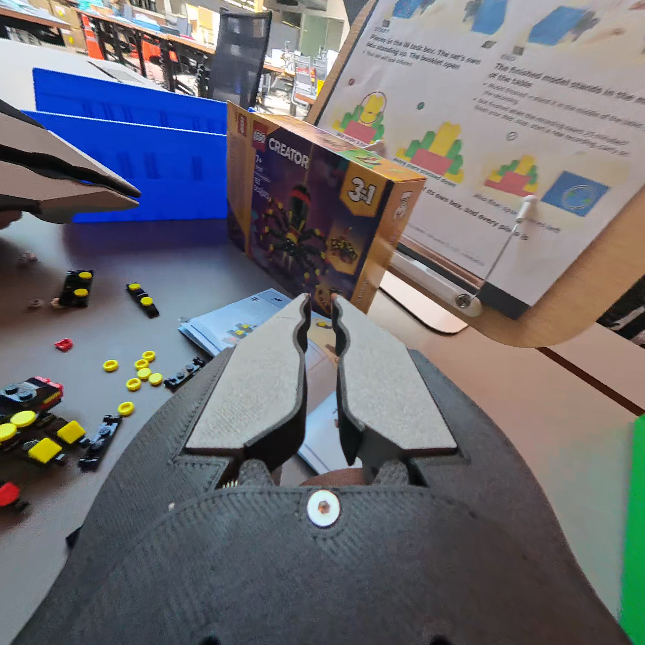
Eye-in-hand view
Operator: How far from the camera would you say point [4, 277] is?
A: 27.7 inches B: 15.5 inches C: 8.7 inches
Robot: C
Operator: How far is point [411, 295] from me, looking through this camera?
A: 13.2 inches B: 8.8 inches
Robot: A
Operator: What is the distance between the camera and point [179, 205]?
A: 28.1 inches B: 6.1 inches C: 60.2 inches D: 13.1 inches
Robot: D
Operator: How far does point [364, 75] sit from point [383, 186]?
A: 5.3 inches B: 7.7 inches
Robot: B
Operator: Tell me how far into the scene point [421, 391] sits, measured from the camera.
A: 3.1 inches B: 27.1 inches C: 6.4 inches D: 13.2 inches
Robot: A
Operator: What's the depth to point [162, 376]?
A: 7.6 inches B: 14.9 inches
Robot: A
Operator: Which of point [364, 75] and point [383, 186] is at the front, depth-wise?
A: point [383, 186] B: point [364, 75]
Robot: A
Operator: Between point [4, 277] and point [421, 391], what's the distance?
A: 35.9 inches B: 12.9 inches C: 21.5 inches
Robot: B
